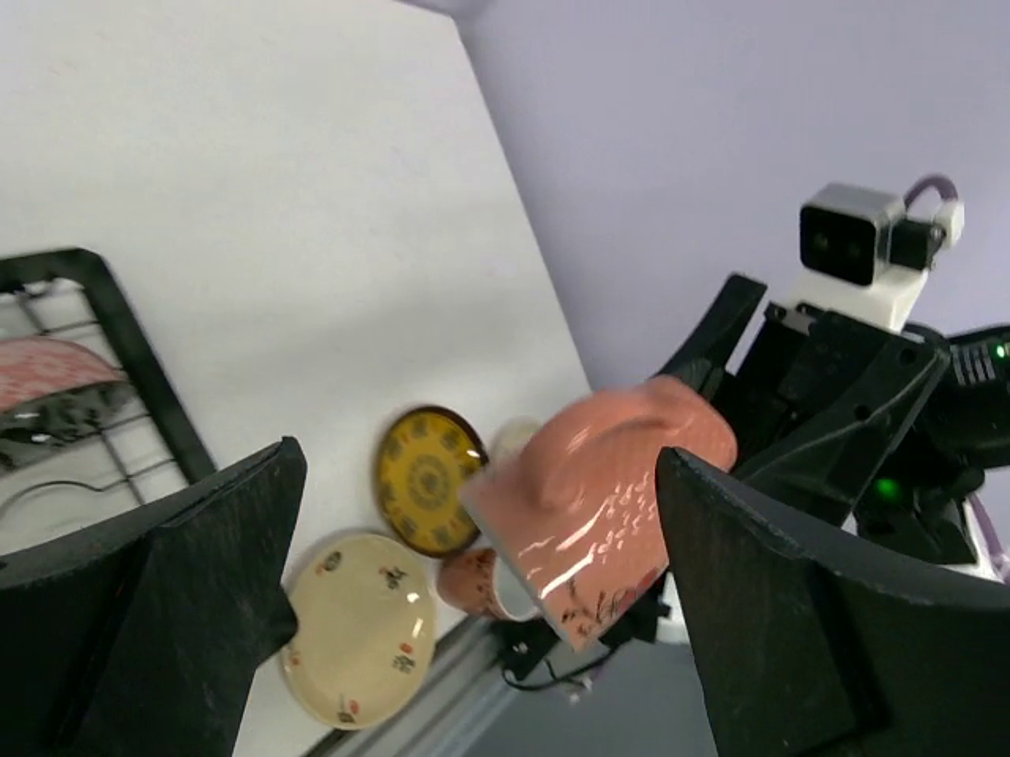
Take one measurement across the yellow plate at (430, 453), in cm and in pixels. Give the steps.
Physical size ≈ 14.6 cm
Edges: (419, 551), (438, 407)
Size in pixels = √((438 − 419)² + (551 − 407)²) = 145 px
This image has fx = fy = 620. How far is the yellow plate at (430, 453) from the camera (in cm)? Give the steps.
Distance = focal length × physical size / size in pixels = 620 × 14.6 / 145 = 62.4 cm
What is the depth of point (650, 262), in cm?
83.6
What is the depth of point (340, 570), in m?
0.522
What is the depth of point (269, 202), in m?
0.565
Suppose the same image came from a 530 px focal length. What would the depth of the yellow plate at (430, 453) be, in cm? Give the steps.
Distance = focal length × physical size / size in pixels = 530 × 14.6 / 145 = 53.4 cm
